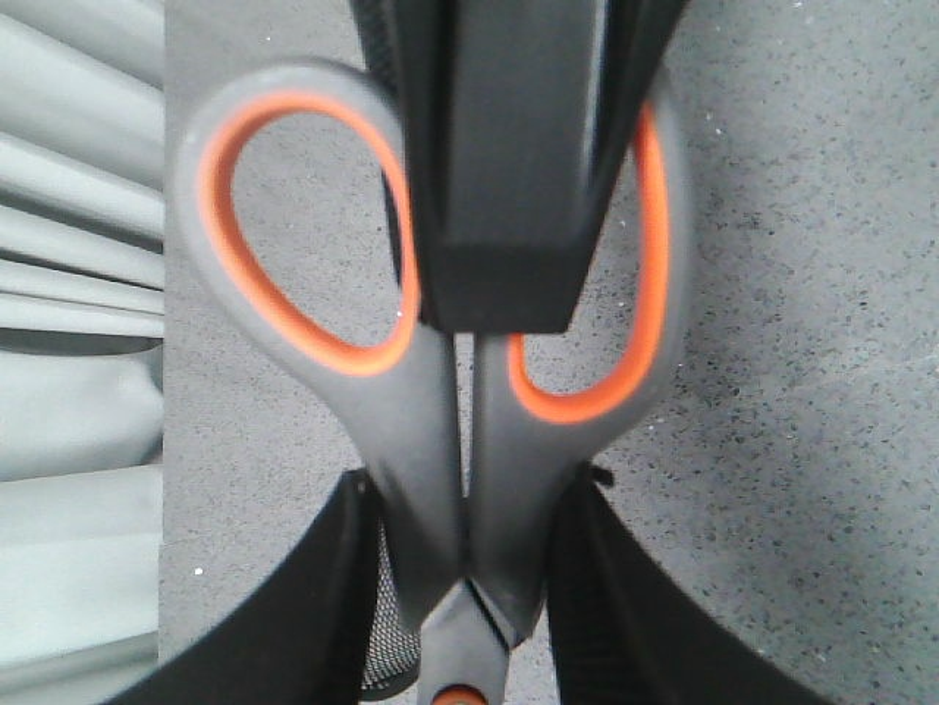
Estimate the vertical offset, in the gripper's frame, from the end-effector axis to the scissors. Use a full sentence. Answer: The tool-frame vertical offset from the gripper line to the scissors comes out to 0.4cm down.
